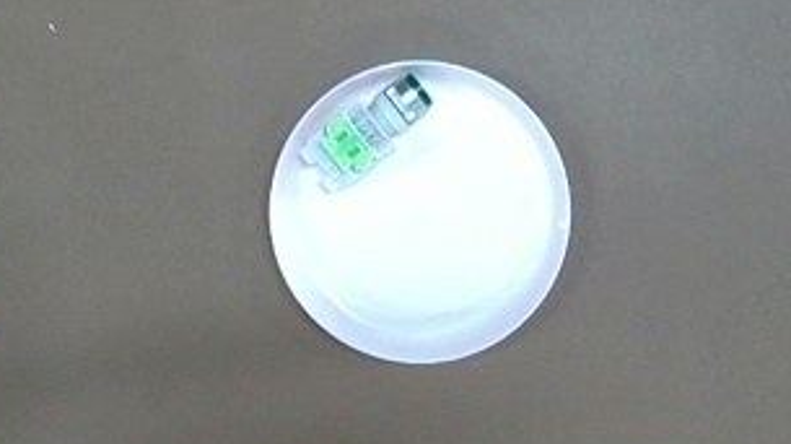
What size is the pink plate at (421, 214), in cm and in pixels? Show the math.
Real size ≈ 18.6 cm
Opposite edges: (420, 61), (420, 364)
Size in pixels = 364 − 61 = 303 px
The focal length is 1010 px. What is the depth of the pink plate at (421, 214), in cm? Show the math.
Distance = focal length × real size / size in pixels = 1010 × 18.6 / 303 = 62.0 cm
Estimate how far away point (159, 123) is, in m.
0.628
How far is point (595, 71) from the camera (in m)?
0.619
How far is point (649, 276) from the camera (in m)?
0.635
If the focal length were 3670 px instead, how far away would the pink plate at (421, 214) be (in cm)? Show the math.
Distance = focal length × real size / size in pixels = 3670 × 18.6 / 303 = 225.3 cm
